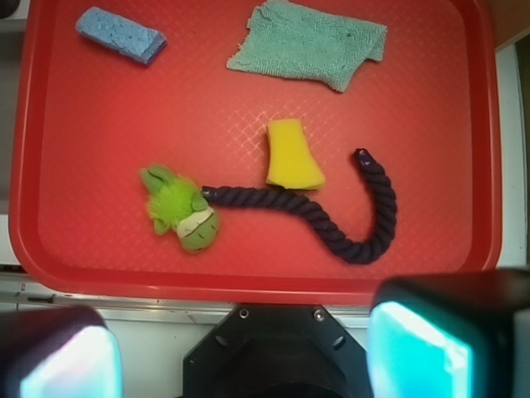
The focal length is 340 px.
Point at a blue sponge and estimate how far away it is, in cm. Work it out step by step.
Pixel: (120, 33)
Opposite edges: (113, 50), (127, 18)
Apparent size = sqrt((127 - 113)^2 + (50 - 18)^2) = 35 px
Real size ≈ 2.9 cm
Distance = focal length * real size / apparent size = 340 * 2.9 / 35 = 28.2 cm
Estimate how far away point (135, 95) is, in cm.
27.6
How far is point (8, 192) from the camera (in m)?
0.281
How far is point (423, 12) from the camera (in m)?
0.276
